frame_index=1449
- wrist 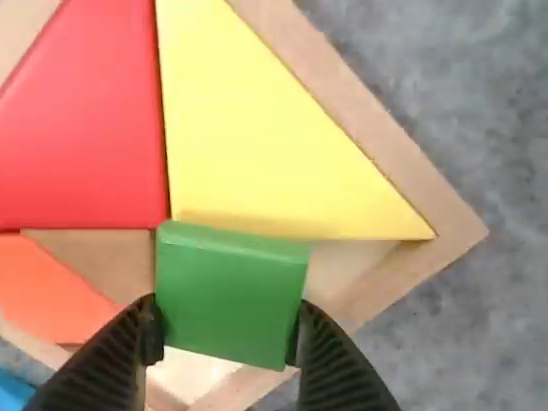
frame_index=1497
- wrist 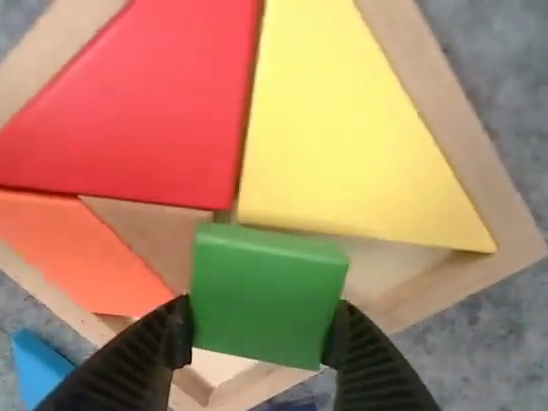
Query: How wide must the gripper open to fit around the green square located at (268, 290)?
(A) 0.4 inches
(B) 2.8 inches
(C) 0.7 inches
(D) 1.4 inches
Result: D
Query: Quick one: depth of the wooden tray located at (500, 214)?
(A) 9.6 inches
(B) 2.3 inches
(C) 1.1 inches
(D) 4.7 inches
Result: D
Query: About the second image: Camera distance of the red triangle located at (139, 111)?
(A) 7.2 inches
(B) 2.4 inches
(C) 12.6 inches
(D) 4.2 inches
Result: D
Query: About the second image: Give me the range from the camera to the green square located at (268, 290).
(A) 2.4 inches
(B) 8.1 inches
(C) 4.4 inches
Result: C
